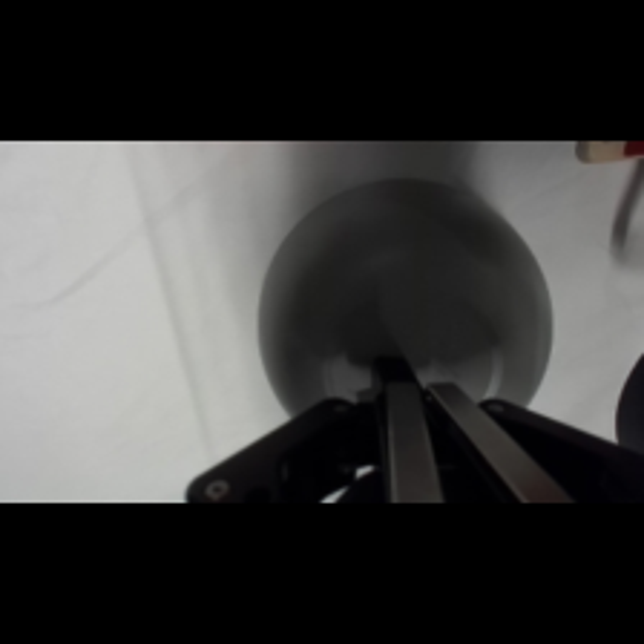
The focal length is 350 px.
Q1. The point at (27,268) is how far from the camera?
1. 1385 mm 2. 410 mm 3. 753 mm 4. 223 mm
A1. 4

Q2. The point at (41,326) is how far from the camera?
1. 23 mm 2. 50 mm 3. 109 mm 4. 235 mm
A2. 4

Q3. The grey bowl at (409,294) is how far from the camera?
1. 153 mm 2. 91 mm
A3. 1

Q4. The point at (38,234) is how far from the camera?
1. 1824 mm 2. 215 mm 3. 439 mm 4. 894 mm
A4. 2

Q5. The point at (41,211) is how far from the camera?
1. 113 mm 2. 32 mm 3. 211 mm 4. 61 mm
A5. 3

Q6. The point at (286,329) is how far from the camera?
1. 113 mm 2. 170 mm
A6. 2

